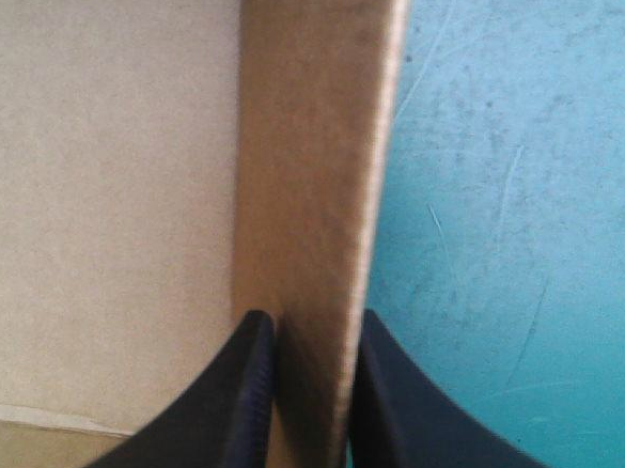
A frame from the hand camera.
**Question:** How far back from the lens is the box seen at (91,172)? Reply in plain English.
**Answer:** About 7.3 inches.

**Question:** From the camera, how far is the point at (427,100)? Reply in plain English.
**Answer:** Looks like 7.1 inches.

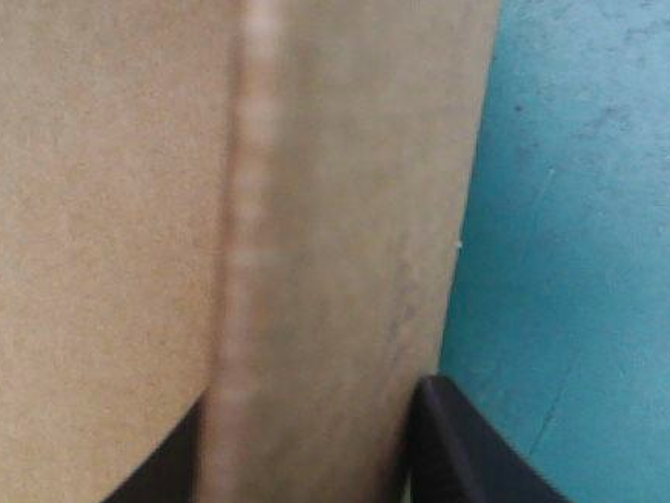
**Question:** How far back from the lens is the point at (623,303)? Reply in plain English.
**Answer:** About 8.0 inches.

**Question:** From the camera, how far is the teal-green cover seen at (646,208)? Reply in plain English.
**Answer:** Looks like 7.8 inches.

